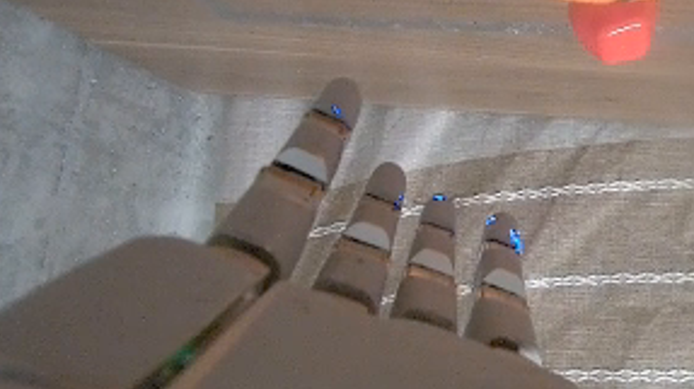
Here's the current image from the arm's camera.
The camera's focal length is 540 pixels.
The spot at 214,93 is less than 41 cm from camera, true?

no

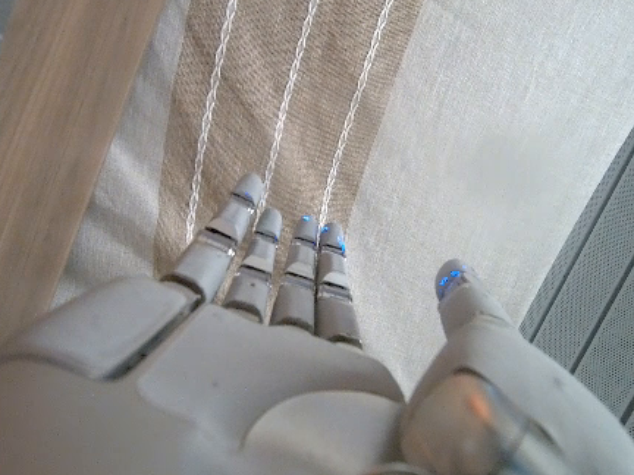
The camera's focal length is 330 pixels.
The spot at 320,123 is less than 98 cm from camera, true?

yes

